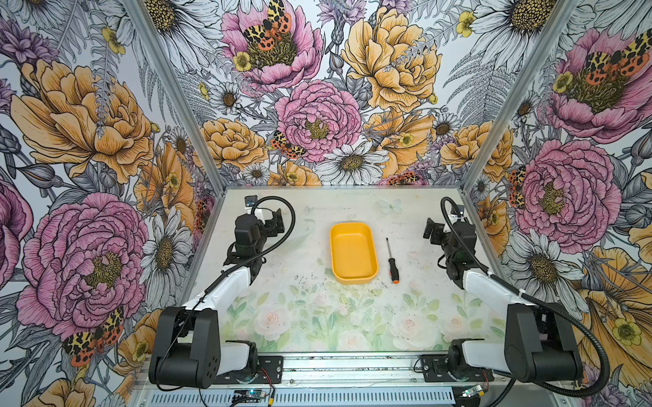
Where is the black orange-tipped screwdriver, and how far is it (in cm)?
(395, 276), 92.4 cm
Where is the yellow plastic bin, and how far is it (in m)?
(354, 260), 0.978 m
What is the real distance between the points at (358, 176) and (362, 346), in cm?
73.2
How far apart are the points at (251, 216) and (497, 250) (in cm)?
97.5
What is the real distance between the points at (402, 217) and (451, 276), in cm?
49.2
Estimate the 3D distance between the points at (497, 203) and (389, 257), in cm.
50.8
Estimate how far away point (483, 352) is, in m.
0.58
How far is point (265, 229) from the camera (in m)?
0.74
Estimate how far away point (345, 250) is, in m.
1.00
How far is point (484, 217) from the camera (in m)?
1.15
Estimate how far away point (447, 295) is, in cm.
90.6
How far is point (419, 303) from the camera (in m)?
0.89
